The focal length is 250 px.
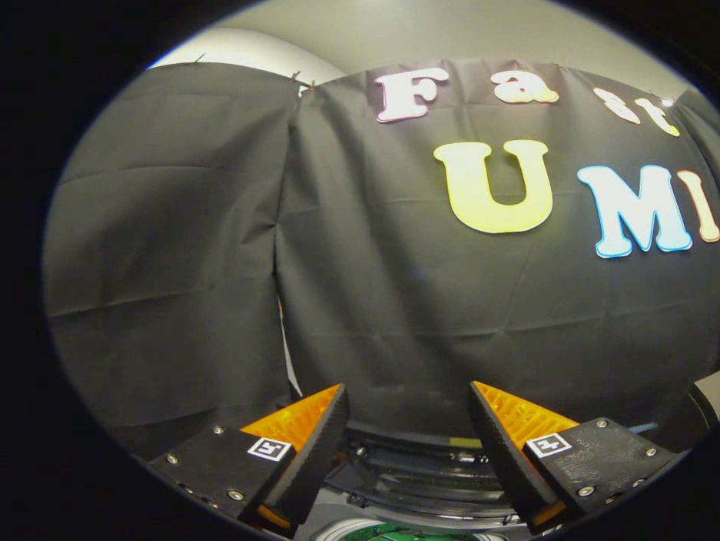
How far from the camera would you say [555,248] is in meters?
0.48

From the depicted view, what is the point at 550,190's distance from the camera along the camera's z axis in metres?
0.49

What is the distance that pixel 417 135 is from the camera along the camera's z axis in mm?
637

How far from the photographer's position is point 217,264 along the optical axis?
1.870 ft

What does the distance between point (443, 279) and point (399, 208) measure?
236 millimetres

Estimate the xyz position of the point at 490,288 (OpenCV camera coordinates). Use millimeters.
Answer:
(308, 49, 539)

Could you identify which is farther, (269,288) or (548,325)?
(269,288)

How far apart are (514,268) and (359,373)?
51.1 cm

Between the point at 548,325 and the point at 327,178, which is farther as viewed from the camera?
the point at 327,178

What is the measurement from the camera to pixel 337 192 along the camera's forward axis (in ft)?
2.20

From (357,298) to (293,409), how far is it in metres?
0.53

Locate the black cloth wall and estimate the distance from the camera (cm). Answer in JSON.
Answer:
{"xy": [389, 303], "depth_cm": 62.5}

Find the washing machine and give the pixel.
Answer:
[413, 476]

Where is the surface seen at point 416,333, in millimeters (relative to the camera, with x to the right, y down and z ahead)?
(136, 181, 599)

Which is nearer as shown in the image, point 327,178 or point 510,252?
point 510,252

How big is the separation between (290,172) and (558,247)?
79.4 cm

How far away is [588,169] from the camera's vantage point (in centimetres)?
41.7

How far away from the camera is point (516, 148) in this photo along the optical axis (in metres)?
0.53

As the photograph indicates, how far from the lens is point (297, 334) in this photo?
0.66 meters
